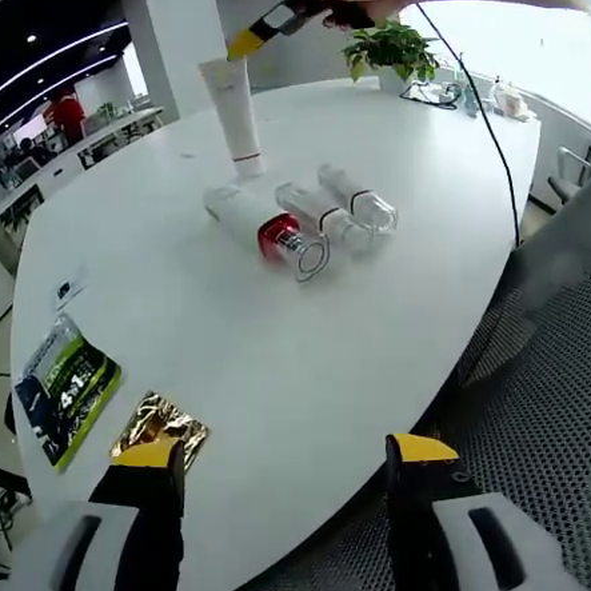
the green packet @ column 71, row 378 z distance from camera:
8 inches
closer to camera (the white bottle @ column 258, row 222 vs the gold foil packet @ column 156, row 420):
the gold foil packet
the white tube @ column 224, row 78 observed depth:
10 inches
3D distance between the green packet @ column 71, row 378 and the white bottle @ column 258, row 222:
9 inches
